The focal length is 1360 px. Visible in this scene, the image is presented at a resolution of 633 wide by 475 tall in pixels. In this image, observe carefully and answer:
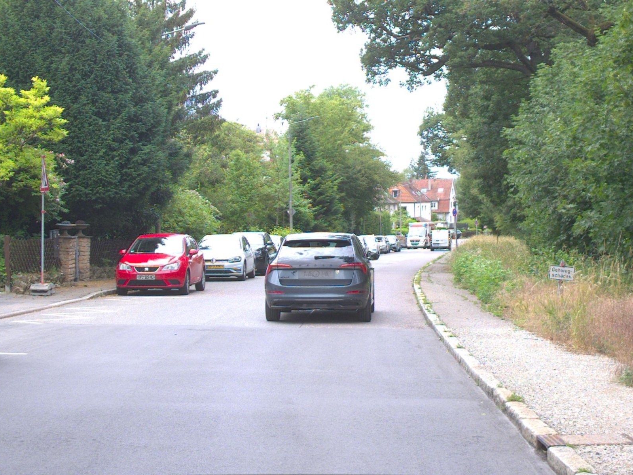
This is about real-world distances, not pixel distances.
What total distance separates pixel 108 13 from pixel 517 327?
1909 cm

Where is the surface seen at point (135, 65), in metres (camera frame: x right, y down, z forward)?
(-4.64, -4.38, 34.76)

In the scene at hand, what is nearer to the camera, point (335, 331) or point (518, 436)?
point (518, 436)

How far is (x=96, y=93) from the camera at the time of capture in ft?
113

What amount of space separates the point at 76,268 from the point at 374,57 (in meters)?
24.3

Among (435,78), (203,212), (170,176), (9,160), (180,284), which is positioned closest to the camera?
(9,160)

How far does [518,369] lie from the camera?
13803 millimetres

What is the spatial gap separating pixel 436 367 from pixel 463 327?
4544mm

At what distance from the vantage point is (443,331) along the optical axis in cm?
2013

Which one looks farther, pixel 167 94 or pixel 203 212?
pixel 203 212

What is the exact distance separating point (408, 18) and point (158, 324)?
1324 inches

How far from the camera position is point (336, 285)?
2101 centimetres

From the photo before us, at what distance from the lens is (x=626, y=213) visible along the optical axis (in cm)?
2694

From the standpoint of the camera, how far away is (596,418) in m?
10.2

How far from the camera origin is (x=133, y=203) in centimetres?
3636

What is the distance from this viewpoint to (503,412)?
441 inches

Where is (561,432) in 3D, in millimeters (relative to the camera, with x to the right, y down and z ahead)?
(1714, 1355, 9525)

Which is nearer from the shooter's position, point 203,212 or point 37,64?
point 37,64

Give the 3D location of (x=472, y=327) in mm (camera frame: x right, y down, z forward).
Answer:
(2232, 1278, 19510)

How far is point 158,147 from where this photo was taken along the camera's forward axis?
3582 centimetres

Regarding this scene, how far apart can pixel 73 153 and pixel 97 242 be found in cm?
240

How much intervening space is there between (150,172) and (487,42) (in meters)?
18.0

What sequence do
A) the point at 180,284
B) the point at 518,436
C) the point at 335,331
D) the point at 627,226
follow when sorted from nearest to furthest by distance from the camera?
the point at 518,436 → the point at 335,331 → the point at 627,226 → the point at 180,284
